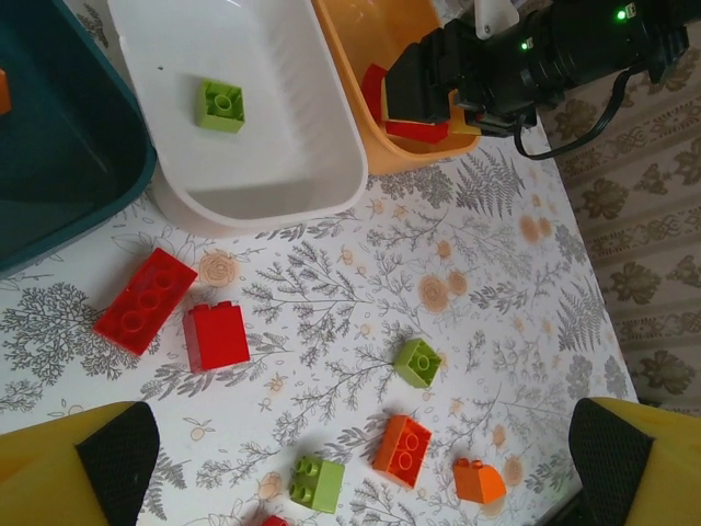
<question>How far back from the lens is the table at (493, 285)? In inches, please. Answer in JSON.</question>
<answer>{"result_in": 19.6}</answer>
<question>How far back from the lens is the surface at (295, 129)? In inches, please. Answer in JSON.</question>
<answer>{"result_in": 15.2}</answer>
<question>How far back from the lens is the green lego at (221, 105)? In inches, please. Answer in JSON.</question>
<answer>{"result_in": 13.2}</answer>
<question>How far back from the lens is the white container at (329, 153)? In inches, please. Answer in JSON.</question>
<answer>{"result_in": 14.4}</answer>
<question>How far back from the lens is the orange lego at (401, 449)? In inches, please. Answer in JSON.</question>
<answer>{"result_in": 13.7}</answer>
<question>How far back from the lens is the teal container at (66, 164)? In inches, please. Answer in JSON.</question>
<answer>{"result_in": 11.0}</answer>
